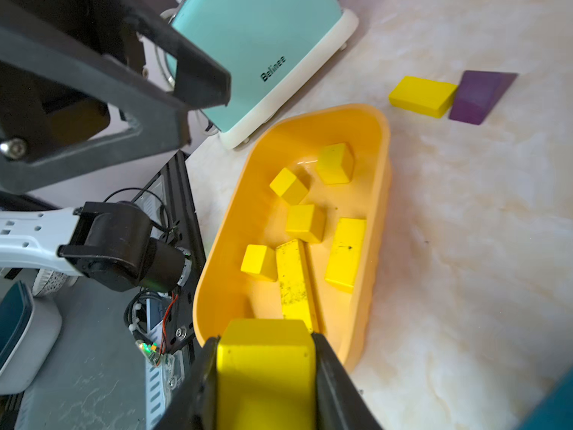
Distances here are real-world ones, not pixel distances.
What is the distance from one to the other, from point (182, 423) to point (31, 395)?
677 millimetres

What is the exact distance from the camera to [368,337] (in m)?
0.222

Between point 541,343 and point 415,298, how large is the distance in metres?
0.069

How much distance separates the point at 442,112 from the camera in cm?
26.6

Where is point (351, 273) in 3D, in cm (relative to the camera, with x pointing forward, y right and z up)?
(21.8, 5.3, -4.5)

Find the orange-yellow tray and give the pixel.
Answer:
(380, 145)

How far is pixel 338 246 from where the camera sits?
23.4cm

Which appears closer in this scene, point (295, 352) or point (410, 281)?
point (295, 352)

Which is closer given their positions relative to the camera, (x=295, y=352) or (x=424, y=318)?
(x=295, y=352)

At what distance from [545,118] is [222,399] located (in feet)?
0.981

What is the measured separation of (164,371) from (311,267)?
0.225 m

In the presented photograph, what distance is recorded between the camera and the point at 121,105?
0.081 m

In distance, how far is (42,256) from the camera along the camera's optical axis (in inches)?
9.86

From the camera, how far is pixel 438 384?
0.189 m

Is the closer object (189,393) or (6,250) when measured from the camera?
(189,393)

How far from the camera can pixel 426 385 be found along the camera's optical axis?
7.54 inches

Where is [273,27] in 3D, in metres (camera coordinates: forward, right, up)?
(0.344, -0.019, 0.243)

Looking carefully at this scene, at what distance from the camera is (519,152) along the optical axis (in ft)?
0.726
